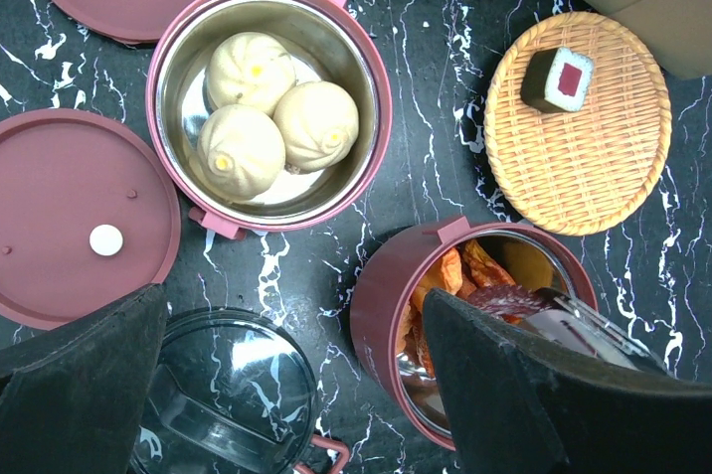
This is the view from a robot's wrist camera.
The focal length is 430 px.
### Sliding the maroon lid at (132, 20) straight sideways out of the frame, which way is the longer trip, right or left?
right

### To move the maroon lid away from the middle of the image, do I slide it left or right?
left

### Nudging the orange woven plate at (578, 161) so it sits nearer the image's vertical centre line means moving it which way, left or right?
left

